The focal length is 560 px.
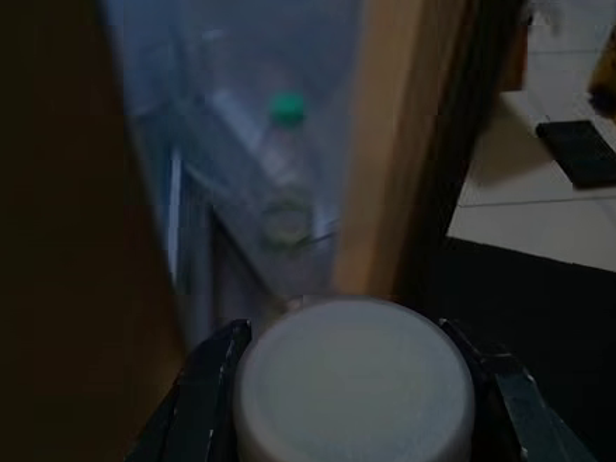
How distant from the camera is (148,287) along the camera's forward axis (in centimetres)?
47.5

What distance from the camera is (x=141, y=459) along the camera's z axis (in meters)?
0.07

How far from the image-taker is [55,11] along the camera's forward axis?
0.29 meters

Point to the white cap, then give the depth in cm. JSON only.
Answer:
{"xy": [355, 391], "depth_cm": 7.8}

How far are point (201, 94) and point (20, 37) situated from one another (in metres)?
0.52

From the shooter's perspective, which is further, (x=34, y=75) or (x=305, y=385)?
(x=34, y=75)

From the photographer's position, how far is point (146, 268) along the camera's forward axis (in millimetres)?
456

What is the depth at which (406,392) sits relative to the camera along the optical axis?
0.08 m

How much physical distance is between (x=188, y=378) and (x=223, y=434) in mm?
11

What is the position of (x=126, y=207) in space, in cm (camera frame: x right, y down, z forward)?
(-12.9, -1.6, 40.4)

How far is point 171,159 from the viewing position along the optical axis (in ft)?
2.63

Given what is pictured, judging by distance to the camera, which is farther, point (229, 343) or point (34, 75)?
point (34, 75)

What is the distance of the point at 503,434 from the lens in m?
0.07

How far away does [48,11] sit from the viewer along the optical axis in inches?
11.61

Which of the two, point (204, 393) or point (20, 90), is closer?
point (204, 393)

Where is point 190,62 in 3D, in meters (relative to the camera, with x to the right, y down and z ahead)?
(-0.163, -0.231, 0.798)

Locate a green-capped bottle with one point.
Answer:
(285, 167)

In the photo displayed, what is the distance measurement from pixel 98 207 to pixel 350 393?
360 mm
